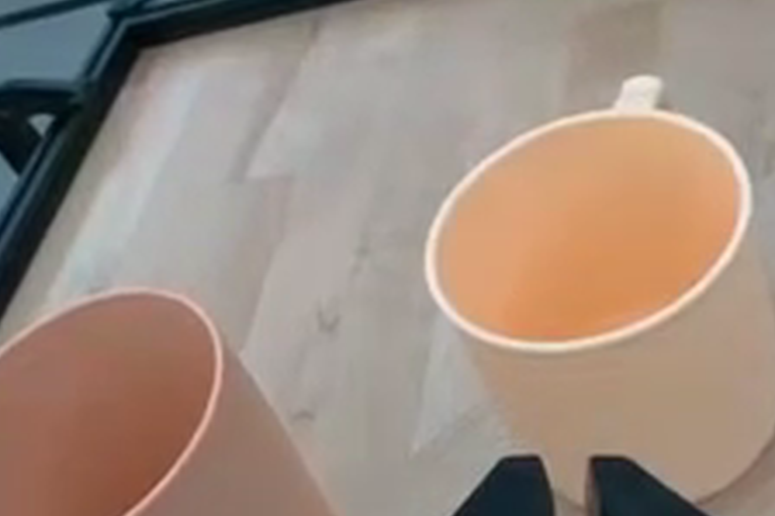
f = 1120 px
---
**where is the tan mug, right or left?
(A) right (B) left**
(A)

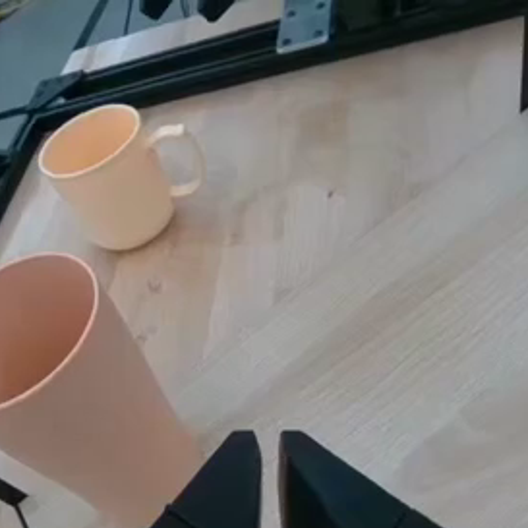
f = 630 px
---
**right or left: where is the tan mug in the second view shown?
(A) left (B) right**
(A)

